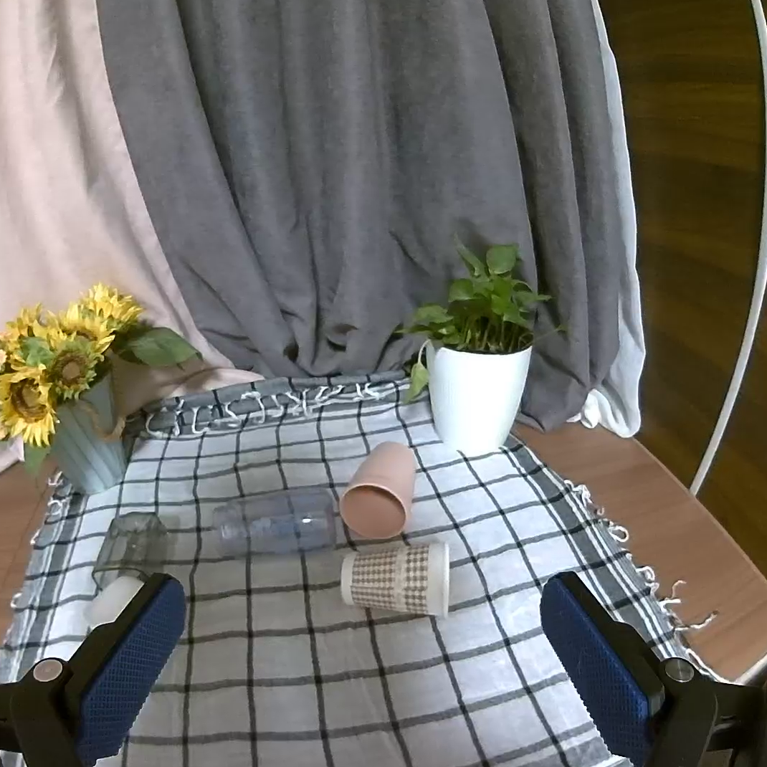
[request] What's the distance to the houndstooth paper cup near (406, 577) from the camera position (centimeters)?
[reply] 36 cm
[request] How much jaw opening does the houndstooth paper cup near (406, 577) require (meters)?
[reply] 0.05 m
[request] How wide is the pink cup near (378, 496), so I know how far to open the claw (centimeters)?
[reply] 6 cm
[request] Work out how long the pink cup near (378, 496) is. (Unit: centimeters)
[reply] 12 cm
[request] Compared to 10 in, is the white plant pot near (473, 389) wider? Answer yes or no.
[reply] No
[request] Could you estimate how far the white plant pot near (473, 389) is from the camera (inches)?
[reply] 21 in
